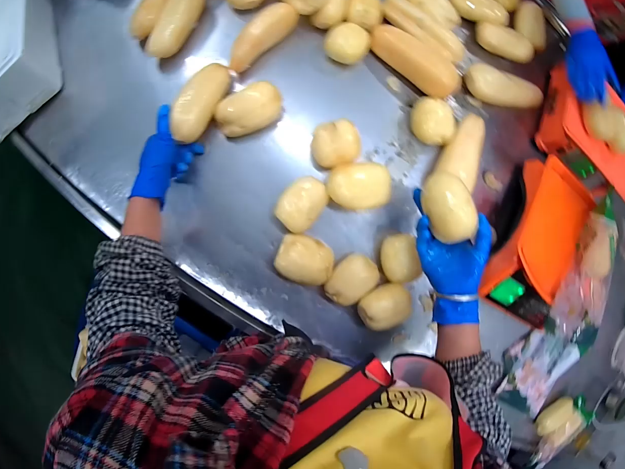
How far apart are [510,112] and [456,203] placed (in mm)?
349

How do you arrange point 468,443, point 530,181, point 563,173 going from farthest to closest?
point 530,181, point 563,173, point 468,443

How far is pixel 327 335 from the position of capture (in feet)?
1.740

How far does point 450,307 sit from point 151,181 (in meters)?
0.452

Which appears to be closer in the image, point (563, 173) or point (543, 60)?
point (563, 173)

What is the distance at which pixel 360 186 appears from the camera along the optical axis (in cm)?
46.7

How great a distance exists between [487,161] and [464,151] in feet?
0.353

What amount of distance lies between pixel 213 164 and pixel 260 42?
22.4cm

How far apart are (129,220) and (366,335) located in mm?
433

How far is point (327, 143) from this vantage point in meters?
0.460

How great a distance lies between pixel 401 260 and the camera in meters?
0.479

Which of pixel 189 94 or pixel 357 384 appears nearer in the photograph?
pixel 357 384

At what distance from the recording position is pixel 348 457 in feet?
0.562

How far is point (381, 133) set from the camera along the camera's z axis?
0.515 m

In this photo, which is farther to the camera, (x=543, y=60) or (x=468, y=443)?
(x=543, y=60)

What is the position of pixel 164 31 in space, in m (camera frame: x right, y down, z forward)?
(-0.276, -0.369, 0.435)

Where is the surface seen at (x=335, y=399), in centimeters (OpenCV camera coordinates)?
(1.7, 13.0, 22.1)

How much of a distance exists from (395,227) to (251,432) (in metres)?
0.416

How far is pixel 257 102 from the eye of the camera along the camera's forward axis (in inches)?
17.75

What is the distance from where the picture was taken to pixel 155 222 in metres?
0.398

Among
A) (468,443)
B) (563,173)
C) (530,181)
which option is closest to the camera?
(468,443)

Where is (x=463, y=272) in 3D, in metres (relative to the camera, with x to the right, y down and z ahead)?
(0.201, 0.051, 0.381)

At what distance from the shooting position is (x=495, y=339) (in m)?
0.560
